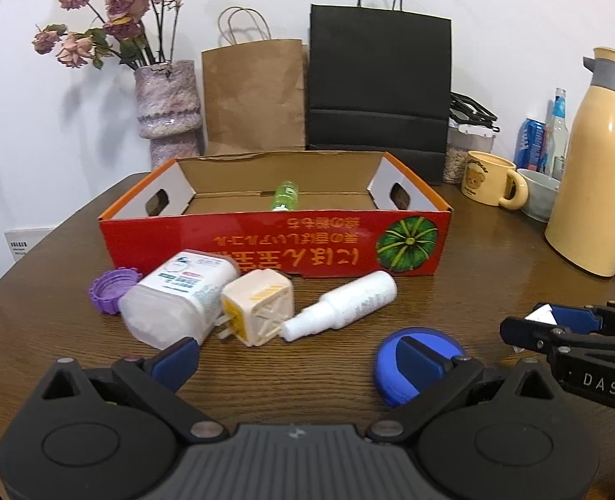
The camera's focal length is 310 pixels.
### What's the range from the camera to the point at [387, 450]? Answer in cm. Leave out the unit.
5.1

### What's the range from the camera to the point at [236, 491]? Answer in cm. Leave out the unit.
3.9

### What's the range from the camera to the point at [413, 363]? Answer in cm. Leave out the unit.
11.9

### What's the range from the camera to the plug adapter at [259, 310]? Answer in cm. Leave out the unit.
20.3

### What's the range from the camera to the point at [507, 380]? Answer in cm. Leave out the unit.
7.3

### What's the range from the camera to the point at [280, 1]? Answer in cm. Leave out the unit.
48.2

